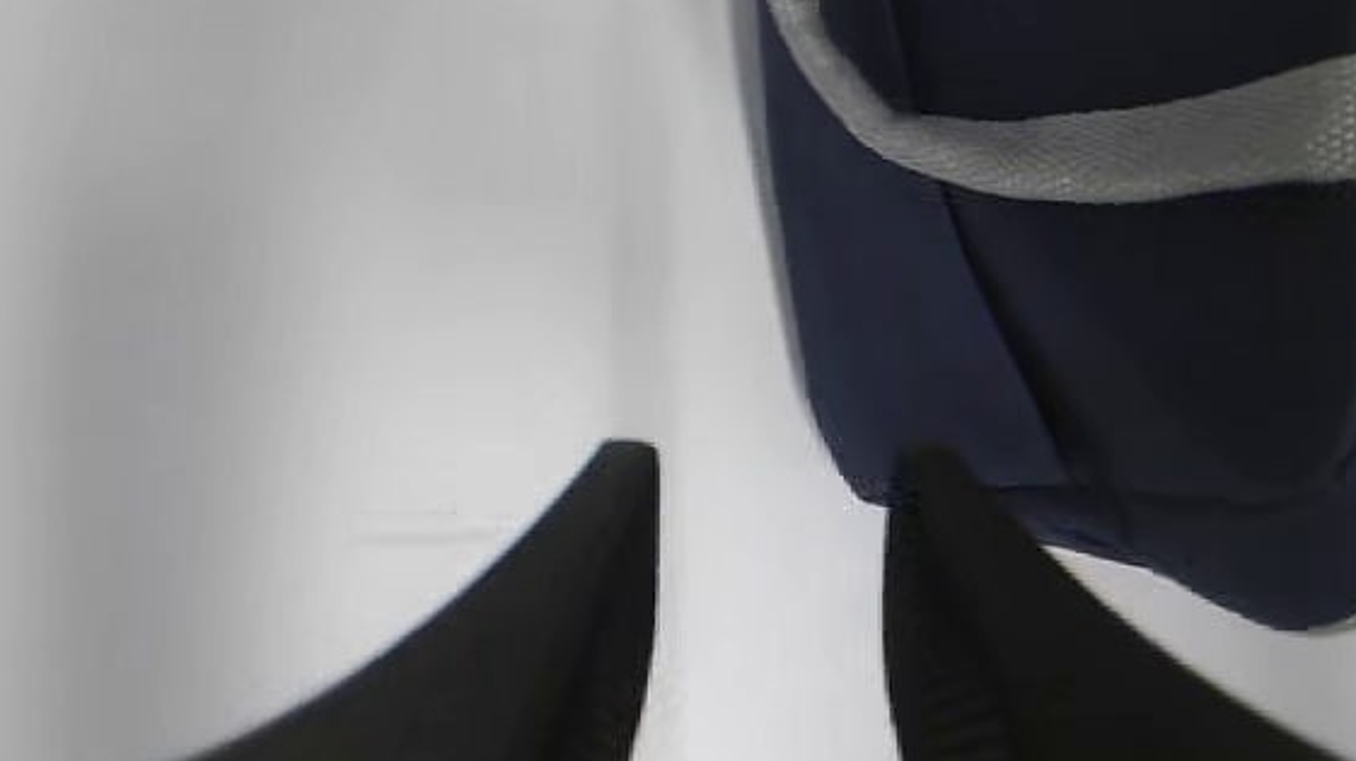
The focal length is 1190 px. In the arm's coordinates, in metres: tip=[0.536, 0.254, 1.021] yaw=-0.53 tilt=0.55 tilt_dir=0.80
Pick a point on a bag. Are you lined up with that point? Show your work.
Bag: at (1149, 37)
Going straight down, the gripper lands at: (659, 532)
Gap right in the image: about 0.079 m
Gap up in the image: about 0.097 m
Image right, in the arm's axes = (cos(yaw), sin(yaw)) = (cos(-0.53), sin(-0.53)) = (0.863, -0.506)
Image up, in the arm's axes = (-sin(yaw), cos(yaw)) = (0.506, 0.863)
Move = gap right * image right + gap up * image up = 0.079 * (0.863, -0.506) + 0.097 * (0.506, 0.863) = (0.117, 0.044) m
New position = tip + move = (0.536, 0.254) + (0.117, 0.044) = (0.653, 0.298) m
Distance to move = sqrt(0.117^2 + 0.044^2) = 0.125 m
Lined up (within 0.02 m)? 0.125 >= 0.02, so no
